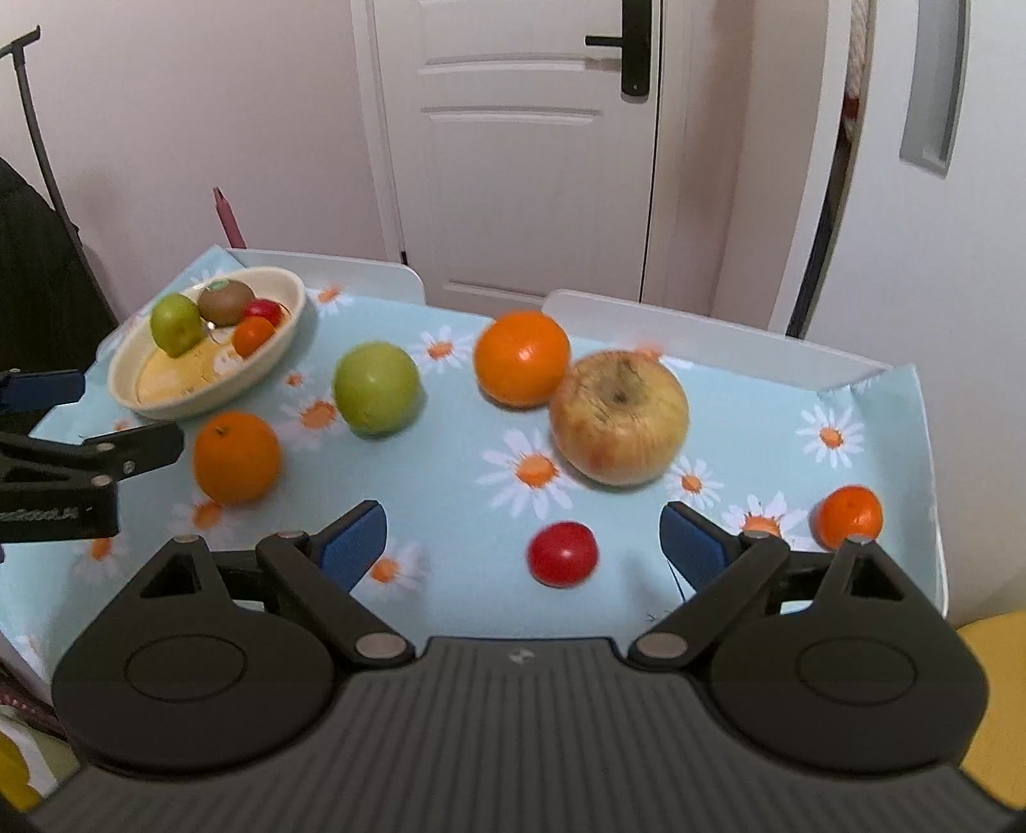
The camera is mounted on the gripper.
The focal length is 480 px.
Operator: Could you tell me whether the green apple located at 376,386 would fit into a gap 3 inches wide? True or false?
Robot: true
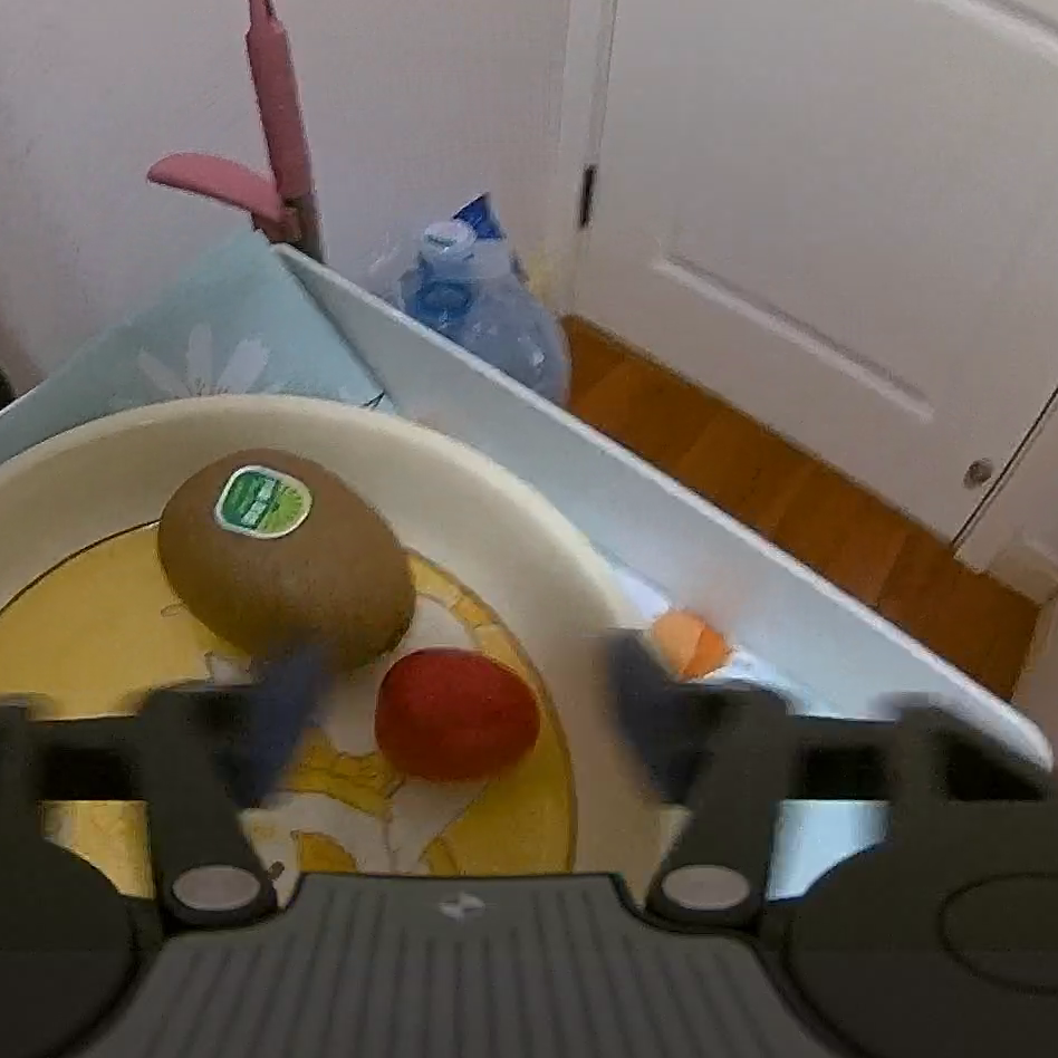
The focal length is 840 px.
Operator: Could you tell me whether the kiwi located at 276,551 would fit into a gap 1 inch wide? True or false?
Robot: false
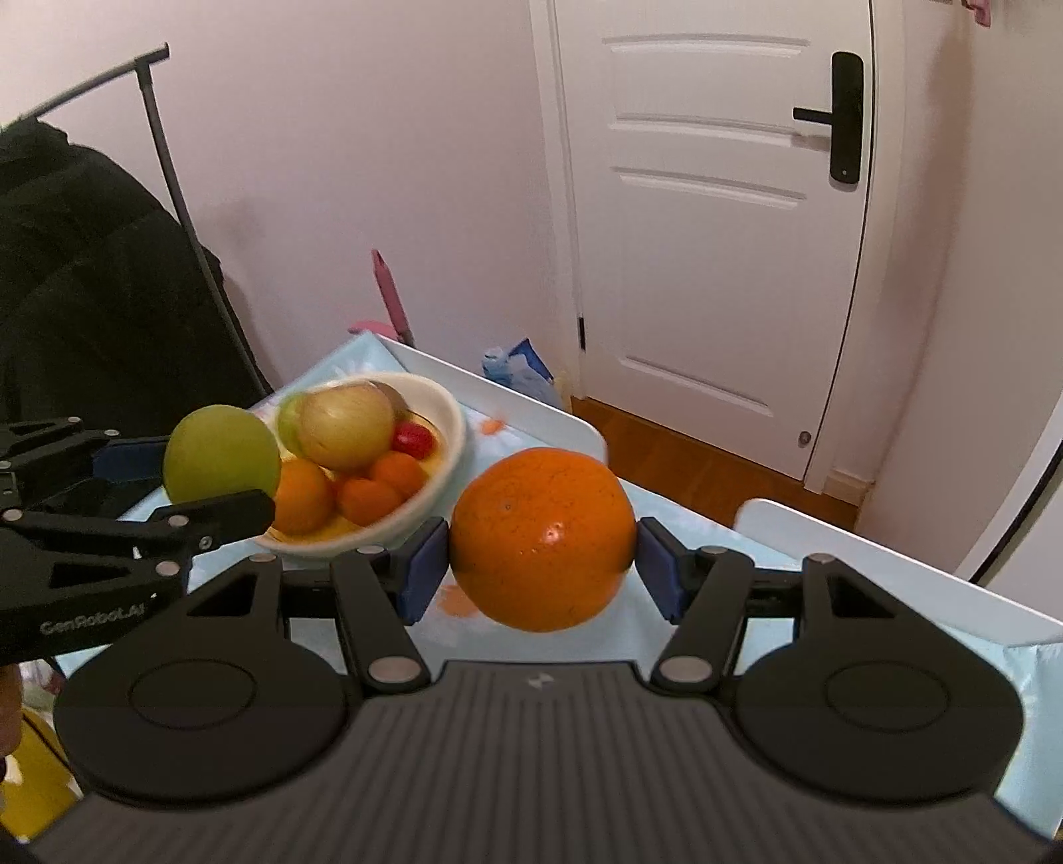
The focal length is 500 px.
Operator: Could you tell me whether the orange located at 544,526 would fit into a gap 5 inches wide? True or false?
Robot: true
